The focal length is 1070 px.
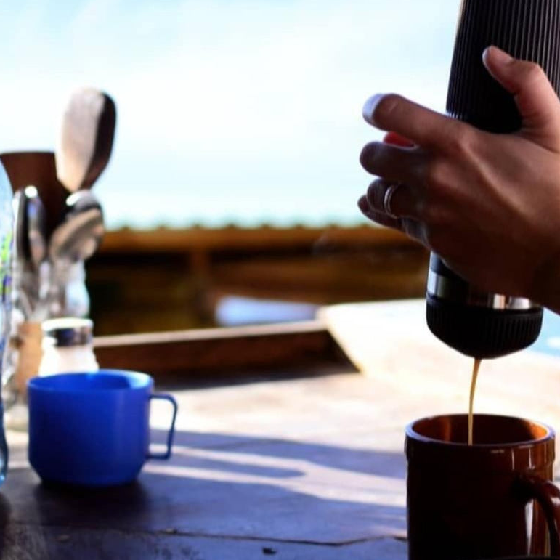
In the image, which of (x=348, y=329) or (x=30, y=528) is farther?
(x=348, y=329)

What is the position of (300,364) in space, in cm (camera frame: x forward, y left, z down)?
(168, -3, 13)

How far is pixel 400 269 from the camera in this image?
14.8ft

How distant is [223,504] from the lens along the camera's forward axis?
950 mm

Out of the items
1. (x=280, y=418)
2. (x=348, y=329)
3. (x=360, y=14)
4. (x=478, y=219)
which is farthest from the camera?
(x=360, y=14)

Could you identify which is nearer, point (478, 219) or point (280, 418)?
point (478, 219)

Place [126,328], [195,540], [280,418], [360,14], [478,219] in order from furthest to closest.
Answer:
[360,14] → [126,328] → [280,418] → [195,540] → [478,219]

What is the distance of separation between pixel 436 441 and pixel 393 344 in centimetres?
90

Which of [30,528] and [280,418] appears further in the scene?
[280,418]

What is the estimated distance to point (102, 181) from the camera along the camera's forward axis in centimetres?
131

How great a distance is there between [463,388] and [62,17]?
1805cm

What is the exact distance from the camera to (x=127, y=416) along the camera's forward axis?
1005 mm

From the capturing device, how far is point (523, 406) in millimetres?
1323

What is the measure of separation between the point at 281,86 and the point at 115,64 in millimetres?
4497

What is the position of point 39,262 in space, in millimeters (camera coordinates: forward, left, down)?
(1298, 290, -21)

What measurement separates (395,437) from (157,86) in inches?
584

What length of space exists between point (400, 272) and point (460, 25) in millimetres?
3926

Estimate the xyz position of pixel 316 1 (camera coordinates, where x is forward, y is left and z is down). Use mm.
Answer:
(15312, -518, -3969)

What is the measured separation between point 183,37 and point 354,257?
1376 cm

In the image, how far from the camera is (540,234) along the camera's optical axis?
56cm

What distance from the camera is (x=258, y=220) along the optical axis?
4.38 metres

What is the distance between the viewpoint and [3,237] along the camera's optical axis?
3.40 feet

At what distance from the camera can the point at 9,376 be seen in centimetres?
130
